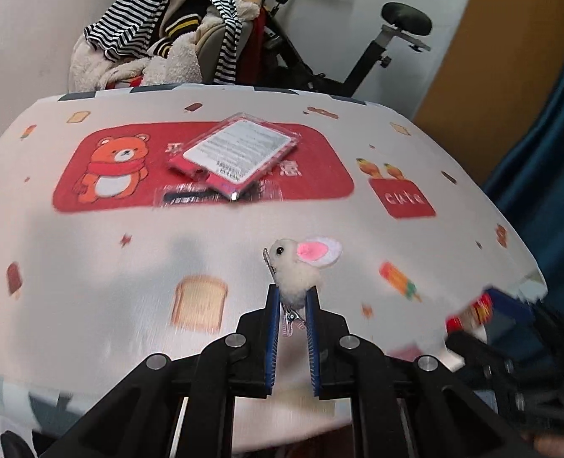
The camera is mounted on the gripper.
[request] Could you check which is nearer to the camera, the small plush mouse at (298, 269) or the surface at (291, 157)?
[reply] small plush mouse at (298, 269)
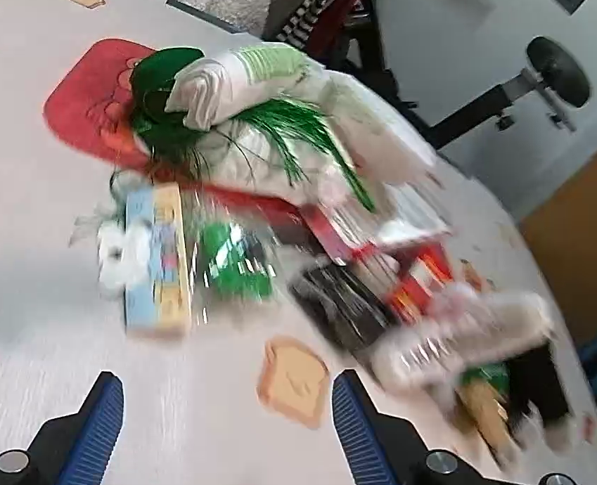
[request] Could you check which is nearer to the camera, the green wrapper at (231, 261) or the surface at (204, 14)?
[reply] green wrapper at (231, 261)
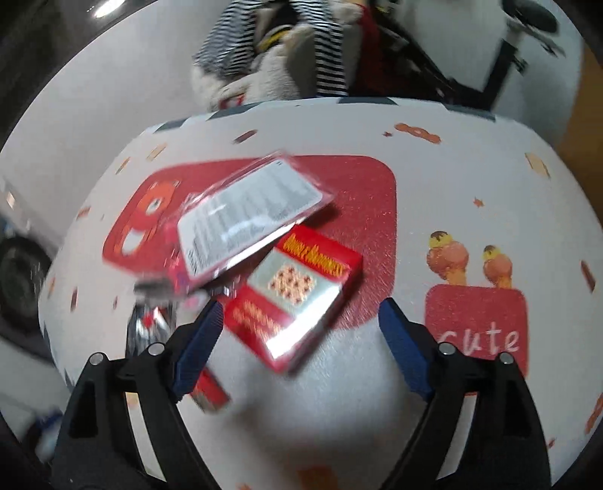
[request] Could you check which is nearer to the camera, the surface at (383, 270) or the glossy red box at (297, 297)?
[reply] glossy red box at (297, 297)
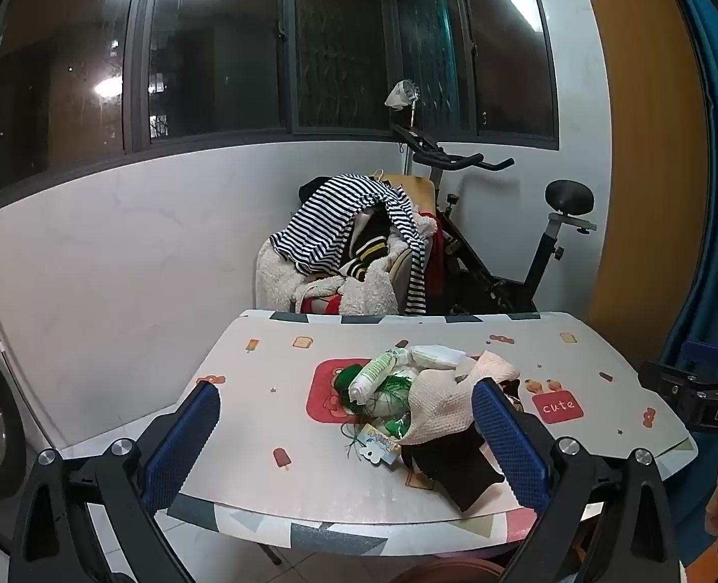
[request] Could you check which is nearer to the camera, the paper tag at (379, 447) or the patterned table at (265, 360)?
[reply] paper tag
